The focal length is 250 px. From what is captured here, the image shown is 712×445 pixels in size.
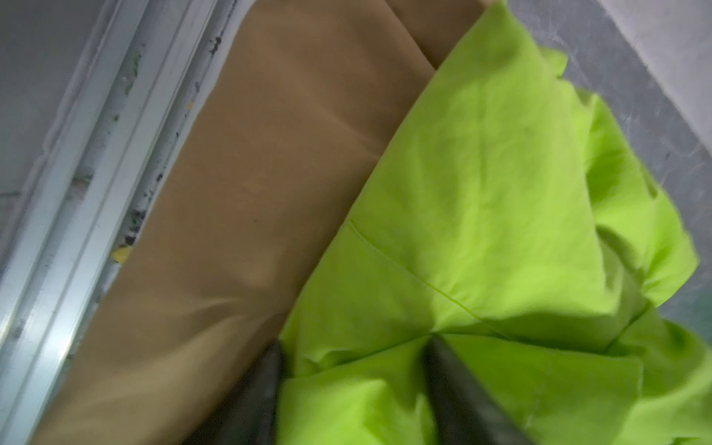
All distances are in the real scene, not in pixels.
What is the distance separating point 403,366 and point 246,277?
60mm

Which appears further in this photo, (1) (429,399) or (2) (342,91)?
(2) (342,91)

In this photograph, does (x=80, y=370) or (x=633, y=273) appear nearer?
(x=80, y=370)

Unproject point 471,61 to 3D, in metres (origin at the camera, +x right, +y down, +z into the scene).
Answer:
(0.034, -0.041, 0.072)

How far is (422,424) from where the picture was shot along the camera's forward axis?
7.6 cm

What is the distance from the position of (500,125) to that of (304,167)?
6.4 cm

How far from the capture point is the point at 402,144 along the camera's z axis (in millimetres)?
77

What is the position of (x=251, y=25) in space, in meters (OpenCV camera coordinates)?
(-0.037, -0.062, 0.089)

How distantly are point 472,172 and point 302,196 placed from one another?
5.7 cm

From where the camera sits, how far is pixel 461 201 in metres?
0.07

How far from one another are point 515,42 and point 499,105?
1.7 cm

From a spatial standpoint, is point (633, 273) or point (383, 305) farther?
point (633, 273)

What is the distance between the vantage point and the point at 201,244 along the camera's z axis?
3.33 inches

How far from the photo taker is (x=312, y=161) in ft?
0.30

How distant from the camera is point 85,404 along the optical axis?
0.08m

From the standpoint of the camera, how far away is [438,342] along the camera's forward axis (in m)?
0.08

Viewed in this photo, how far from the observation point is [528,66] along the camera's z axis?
0.07 meters

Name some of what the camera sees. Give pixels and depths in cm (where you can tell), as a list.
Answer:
- tan shorts (270, 173): 8.8 cm
- aluminium rail (96, 193)
